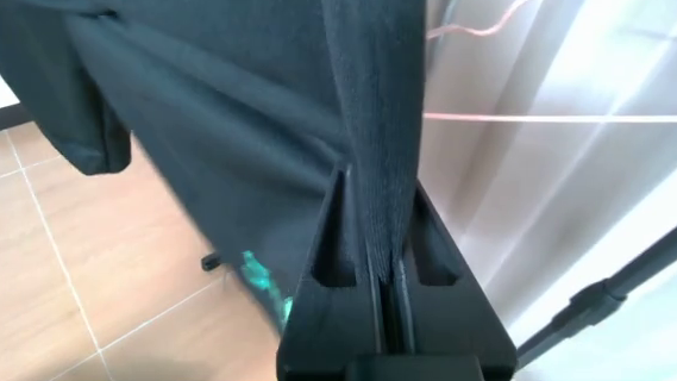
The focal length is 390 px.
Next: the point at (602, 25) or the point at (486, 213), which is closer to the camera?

Looks like the point at (602, 25).

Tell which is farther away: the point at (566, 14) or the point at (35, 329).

The point at (35, 329), I'd say.

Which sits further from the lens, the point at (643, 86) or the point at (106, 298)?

the point at (106, 298)

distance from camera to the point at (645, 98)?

Estimated at 0.498 m.

